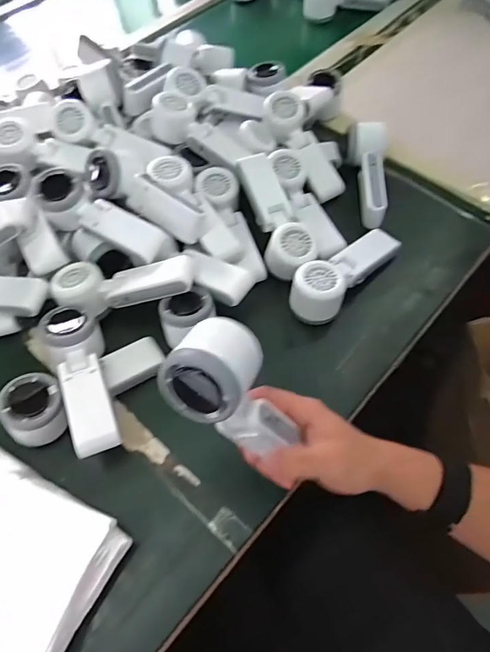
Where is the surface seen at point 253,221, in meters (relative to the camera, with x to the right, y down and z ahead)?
(0.010, -0.133, 0.571)

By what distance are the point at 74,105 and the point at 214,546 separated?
563mm

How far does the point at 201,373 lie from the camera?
294 mm

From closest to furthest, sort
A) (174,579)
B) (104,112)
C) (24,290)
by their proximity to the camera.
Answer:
(174,579) < (24,290) < (104,112)

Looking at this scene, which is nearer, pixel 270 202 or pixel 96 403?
pixel 96 403

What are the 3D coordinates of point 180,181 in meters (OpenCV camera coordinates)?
(-0.079, -0.179, 0.553)

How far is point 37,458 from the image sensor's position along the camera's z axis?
1.516ft

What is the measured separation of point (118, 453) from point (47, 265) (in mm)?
227

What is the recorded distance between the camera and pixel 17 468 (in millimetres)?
424

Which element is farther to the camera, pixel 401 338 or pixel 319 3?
pixel 319 3

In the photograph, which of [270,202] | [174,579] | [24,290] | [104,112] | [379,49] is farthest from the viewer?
[379,49]

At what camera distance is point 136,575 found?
39.9 centimetres

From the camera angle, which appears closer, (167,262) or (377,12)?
(167,262)

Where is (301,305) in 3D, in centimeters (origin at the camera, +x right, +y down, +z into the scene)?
(6.5, -2.3, 51.5)

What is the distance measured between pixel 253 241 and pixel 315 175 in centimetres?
14.2

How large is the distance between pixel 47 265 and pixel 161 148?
229mm

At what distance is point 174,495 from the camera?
437 millimetres

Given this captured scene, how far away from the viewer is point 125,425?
18.76 inches

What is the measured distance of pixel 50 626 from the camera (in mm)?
348

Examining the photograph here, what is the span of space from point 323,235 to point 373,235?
0.198 feet

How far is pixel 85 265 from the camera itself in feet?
1.69

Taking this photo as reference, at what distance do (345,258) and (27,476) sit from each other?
1.364 ft

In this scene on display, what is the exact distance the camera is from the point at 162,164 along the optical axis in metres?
0.57
